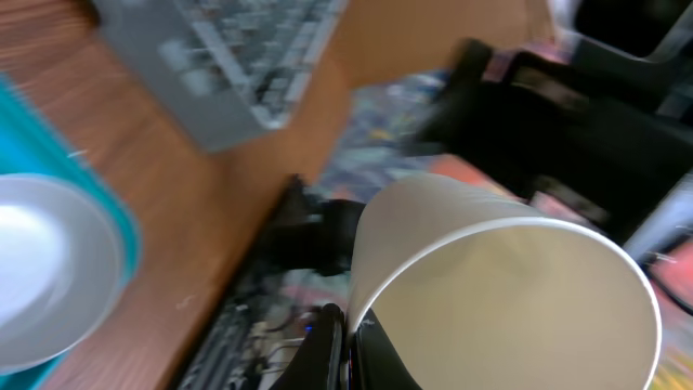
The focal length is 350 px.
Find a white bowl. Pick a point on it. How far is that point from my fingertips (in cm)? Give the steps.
Where the fingertips would meet: pixel (343, 320), depth ≈ 9.5 cm
White bowl: pixel (61, 242), depth ≈ 27.4 cm
Ahead = object depth - fingertip depth = 27.4 - 9.5 = 17.9 cm
Right of the fingertips ≈ -22.4 cm
Down from the fingertips ≈ 0.2 cm
Distance = √(ahead² + right² + down²) = √(17.9² + (-22.4)² + 0.2²) = 28.7 cm
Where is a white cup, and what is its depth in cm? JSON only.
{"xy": [511, 299], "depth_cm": 13.0}
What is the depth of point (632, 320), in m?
0.09
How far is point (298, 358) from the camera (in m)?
0.07
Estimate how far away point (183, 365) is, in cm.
36.4
